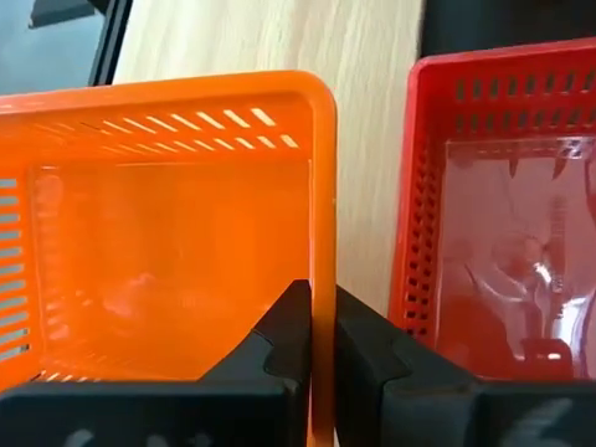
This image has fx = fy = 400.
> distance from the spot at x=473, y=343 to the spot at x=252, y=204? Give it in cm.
12.8 centimetres
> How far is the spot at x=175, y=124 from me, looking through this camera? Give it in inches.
4.3 inches
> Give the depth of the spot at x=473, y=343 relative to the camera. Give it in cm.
19.7 centimetres
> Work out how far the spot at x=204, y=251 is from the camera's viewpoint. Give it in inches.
6.4 inches
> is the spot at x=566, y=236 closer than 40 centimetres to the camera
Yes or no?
Yes
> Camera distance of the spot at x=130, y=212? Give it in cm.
16.9 centimetres
